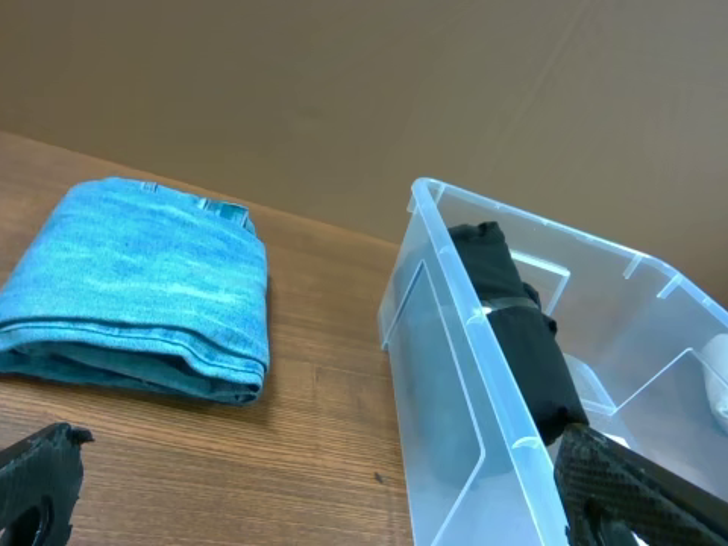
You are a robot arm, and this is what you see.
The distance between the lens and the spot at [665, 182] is 25 inches.
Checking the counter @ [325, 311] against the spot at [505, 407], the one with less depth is the spot at [505, 407].
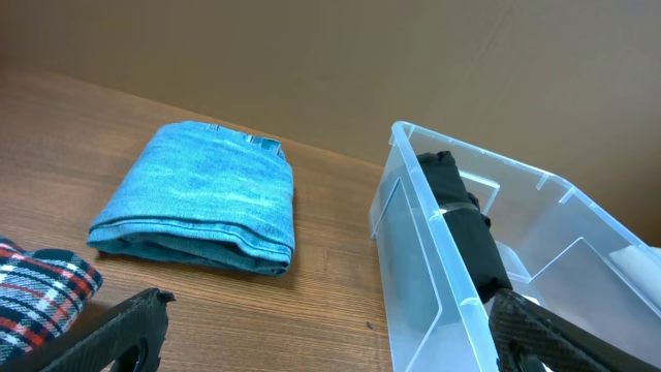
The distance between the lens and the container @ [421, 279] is 10 inches.
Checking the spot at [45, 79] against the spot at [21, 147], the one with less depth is the spot at [21, 147].
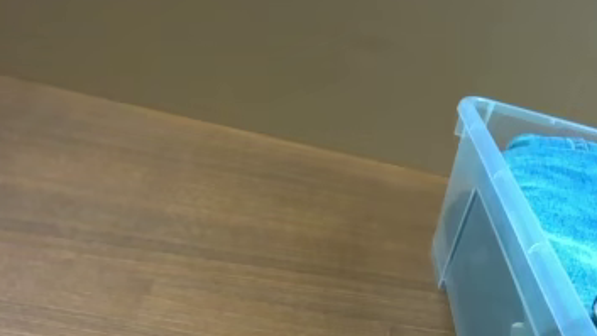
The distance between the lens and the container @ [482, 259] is 13 inches.
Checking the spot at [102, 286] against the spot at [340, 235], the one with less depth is the spot at [102, 286].
